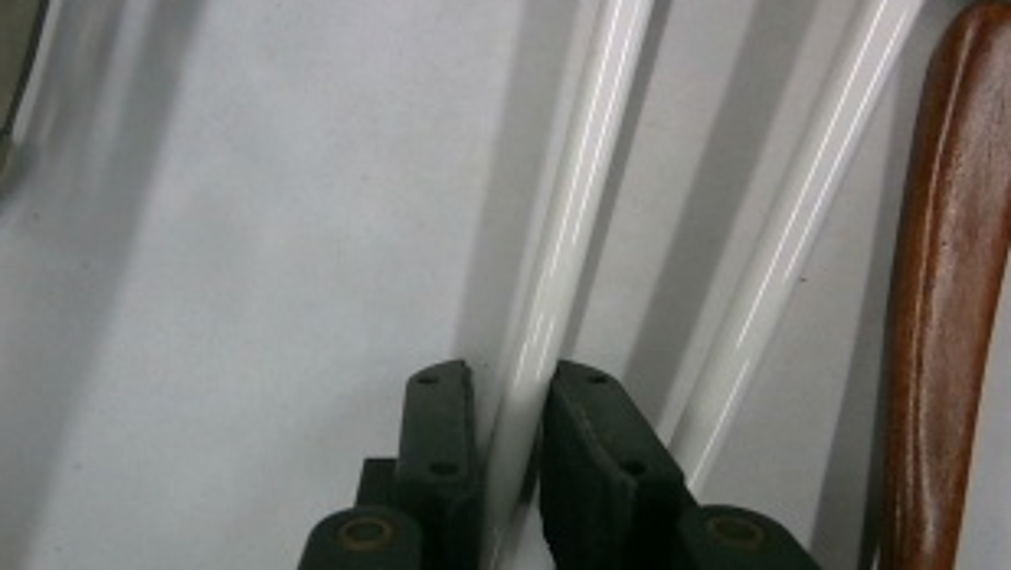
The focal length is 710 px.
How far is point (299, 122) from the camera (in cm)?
11.1
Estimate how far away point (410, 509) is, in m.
0.07
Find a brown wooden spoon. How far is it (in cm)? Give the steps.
Location: (950, 286)
Edge pixels: (888, 311), (990, 332)
Size in the image = sqrt((990 - 888)^2 + (332 - 311)^2) = 104 px
Physical size: about 1.5 cm
Distance from the camera = focal length * physical size / size in the image = 710 * 1.5 / 104 = 10.2 cm
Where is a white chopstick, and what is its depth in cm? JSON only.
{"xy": [567, 257], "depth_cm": 11.0}
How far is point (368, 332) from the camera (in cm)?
11.0
